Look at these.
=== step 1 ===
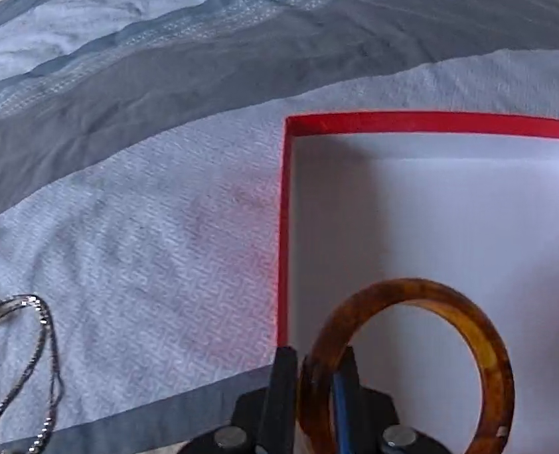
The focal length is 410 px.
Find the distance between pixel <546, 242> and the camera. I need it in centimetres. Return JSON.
{"result_cm": 20}
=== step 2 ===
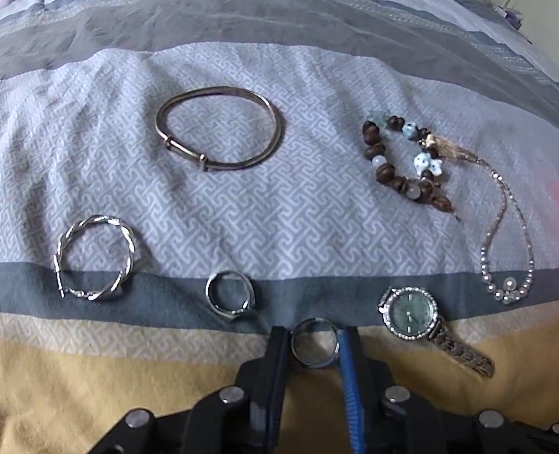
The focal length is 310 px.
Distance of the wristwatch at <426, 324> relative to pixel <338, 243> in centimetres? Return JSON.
{"result_cm": 5}
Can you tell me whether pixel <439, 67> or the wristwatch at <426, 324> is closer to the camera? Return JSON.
{"result": "wristwatch at <426, 324>"}
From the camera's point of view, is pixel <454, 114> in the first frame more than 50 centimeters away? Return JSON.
{"result": false}
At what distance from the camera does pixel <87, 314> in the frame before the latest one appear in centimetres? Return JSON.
{"result_cm": 21}
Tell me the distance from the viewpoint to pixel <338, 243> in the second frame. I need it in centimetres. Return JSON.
{"result_cm": 13}
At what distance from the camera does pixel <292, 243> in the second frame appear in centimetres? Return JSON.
{"result_cm": 13}
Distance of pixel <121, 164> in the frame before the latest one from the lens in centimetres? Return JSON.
{"result_cm": 28}
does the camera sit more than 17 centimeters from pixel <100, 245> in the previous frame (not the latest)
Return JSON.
{"result": true}
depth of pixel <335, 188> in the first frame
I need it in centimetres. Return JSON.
{"result_cm": 24}
